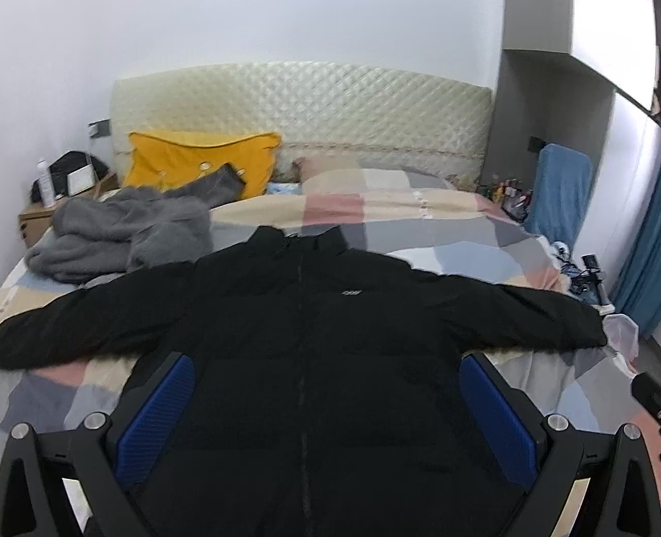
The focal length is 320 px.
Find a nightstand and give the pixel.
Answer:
(39, 218)

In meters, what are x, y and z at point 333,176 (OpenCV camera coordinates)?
(0.012, -0.331, 1.103)

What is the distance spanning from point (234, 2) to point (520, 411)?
152.1 centimetres

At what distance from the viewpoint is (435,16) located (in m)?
1.02

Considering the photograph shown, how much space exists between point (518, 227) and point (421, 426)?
3.063ft

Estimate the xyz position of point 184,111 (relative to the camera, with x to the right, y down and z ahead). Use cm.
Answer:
(-60.6, -65.2, 109.2)

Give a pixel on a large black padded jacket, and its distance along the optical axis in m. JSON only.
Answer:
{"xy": [309, 336], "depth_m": 0.497}

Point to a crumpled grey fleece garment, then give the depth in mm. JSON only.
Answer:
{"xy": [125, 234], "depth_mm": 686}

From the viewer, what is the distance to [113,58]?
964 mm

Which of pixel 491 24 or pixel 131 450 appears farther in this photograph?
pixel 491 24

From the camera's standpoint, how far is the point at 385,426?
0.36 m

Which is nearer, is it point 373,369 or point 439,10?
point 373,369

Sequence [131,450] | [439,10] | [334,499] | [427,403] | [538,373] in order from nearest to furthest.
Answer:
[131,450] → [334,499] → [427,403] → [538,373] → [439,10]

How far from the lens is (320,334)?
50.2 cm

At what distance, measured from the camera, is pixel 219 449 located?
12.11 inches

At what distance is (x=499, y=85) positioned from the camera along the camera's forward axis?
3.739 feet

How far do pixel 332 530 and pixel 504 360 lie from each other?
44.0 centimetres

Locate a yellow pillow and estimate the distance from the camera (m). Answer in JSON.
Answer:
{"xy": [202, 162], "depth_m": 1.090}

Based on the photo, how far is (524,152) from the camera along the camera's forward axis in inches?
52.34

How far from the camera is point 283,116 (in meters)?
1.17

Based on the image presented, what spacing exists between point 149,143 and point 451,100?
1287 mm
